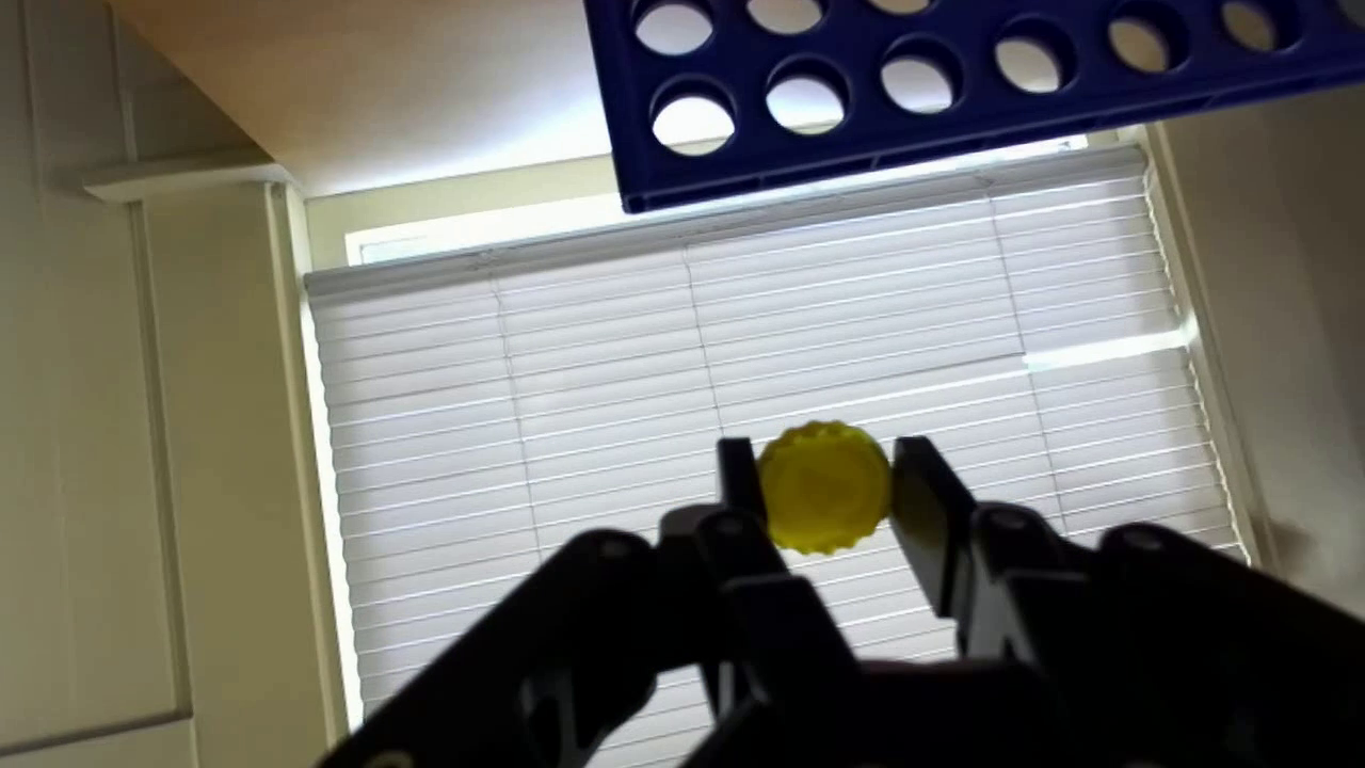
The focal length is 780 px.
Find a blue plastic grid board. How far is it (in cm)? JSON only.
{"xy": [1220, 73], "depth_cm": 23.2}
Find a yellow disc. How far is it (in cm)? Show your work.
Pixel: (822, 465)
Opposite edges: (815, 421), (838, 548)
Size in pixels = sqrt((838 - 815)**2 + (548 - 421)**2) = 129 px
Real size ~ 2.6 cm
Distance = focal length * real size / size in pixels = 780 * 2.6 / 129 = 15.7 cm
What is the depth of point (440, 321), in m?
0.75
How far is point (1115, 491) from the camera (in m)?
0.78
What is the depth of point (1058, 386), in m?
0.79
